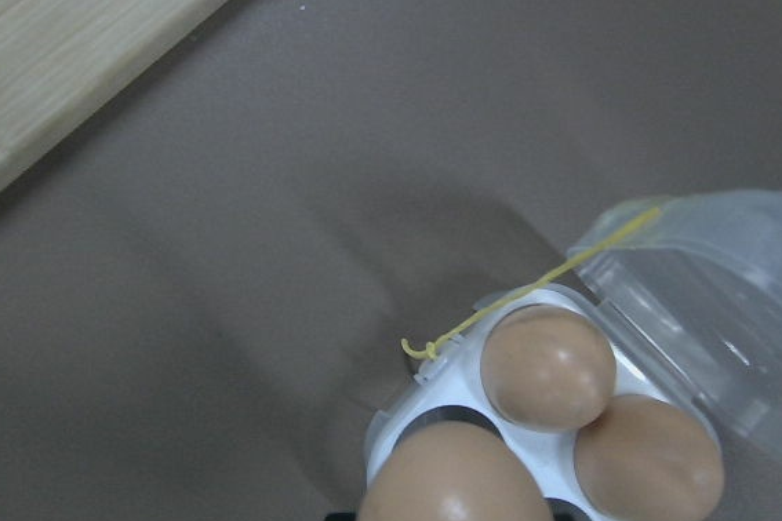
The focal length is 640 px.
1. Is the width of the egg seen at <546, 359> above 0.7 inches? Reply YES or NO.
YES.
